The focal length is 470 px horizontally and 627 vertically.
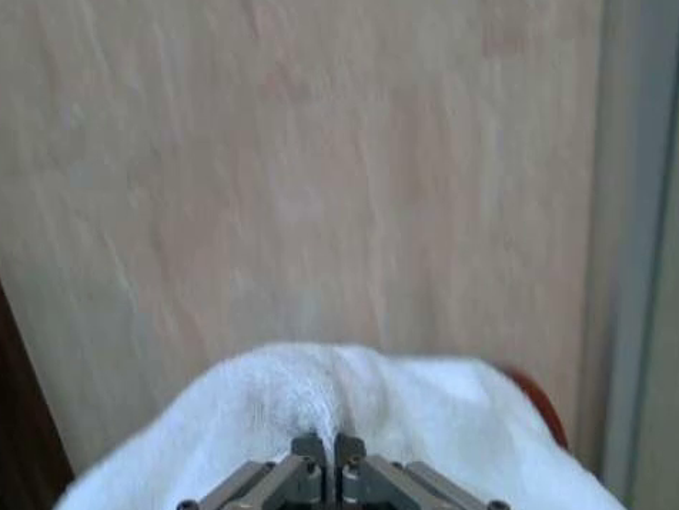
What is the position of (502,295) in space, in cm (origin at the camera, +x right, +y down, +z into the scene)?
(16.0, 3.0, 46.5)

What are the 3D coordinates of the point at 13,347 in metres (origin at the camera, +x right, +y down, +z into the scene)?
(-0.299, 0.063, 0.395)

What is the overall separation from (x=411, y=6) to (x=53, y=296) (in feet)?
1.21

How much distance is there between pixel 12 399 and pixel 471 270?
44.6 centimetres

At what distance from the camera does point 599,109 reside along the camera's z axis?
0.41 metres

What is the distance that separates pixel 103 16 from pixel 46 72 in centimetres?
5.9

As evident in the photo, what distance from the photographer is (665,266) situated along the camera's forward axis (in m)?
0.40

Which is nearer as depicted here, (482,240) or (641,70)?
(641,70)

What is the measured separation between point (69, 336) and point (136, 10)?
233 mm

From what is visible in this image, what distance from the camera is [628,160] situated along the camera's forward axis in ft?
1.31

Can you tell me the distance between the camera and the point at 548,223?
45.2 centimetres

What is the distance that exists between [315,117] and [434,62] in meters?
0.10

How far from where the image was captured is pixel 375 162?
416 millimetres

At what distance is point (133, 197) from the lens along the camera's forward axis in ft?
1.29

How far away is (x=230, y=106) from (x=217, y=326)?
15.5cm

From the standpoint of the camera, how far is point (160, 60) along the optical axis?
368 mm

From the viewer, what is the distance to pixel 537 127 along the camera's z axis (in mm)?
427

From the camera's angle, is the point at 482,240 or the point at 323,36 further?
the point at 482,240

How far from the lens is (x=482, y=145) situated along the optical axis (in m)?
0.42

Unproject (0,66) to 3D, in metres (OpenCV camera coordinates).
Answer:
(-0.269, -0.113, 0.351)

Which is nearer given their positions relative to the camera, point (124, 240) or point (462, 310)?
point (124, 240)
